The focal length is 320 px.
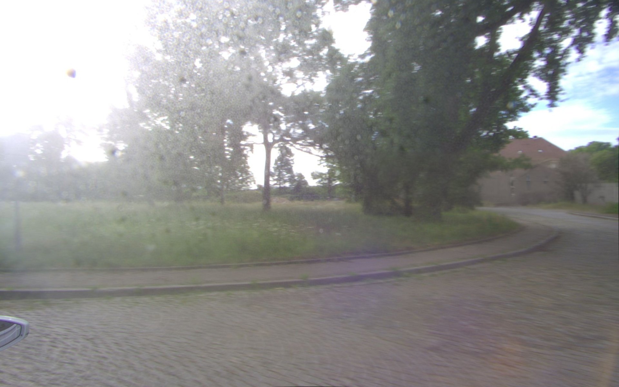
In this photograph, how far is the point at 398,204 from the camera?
21.0 m

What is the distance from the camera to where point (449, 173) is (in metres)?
14.5

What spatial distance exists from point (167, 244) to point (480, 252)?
8.37 m

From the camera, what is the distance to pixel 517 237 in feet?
38.8

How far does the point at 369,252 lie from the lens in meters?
8.23

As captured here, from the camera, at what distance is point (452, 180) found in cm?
1773

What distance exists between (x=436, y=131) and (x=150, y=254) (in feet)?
26.7

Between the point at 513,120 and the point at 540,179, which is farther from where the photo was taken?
the point at 540,179

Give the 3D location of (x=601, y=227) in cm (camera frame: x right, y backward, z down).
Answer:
(1483, -1609, 137)

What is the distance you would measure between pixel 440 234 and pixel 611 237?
719 cm

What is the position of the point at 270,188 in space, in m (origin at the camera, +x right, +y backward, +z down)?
(-2.94, -23.47, -0.75)

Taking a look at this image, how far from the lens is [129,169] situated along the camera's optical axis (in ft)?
94.9

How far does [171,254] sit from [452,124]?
8015 mm

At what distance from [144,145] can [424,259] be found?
29.3 metres

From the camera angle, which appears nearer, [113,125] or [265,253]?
[265,253]

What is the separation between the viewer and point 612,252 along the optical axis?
8.99 meters

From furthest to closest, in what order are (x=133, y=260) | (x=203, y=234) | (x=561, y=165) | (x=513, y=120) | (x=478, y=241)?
(x=561, y=165) > (x=513, y=120) > (x=478, y=241) > (x=203, y=234) > (x=133, y=260)

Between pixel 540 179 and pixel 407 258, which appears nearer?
pixel 407 258

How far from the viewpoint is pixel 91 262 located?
696 centimetres

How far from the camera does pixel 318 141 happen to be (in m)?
22.6

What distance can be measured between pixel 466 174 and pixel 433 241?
3025 centimetres

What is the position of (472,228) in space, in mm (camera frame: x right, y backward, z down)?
(6016, -11729, 1021)

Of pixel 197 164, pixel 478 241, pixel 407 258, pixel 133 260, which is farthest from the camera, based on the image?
pixel 197 164
